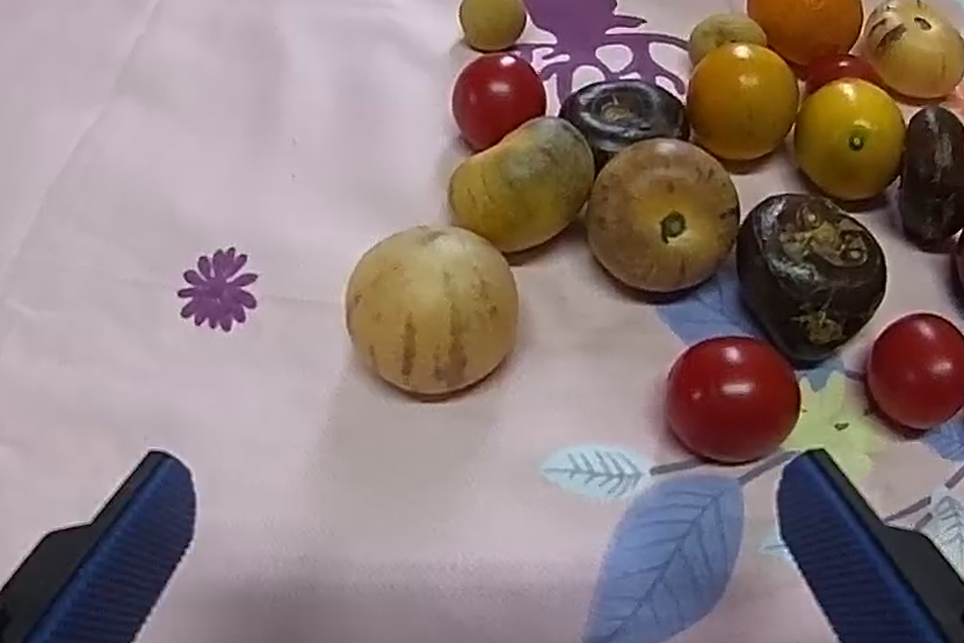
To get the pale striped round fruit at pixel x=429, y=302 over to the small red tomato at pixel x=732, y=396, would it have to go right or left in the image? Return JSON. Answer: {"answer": "right"}
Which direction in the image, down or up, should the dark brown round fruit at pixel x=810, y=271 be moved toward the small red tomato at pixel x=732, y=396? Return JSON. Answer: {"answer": "down"}
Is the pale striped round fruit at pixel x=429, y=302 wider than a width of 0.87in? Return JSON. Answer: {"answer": true}
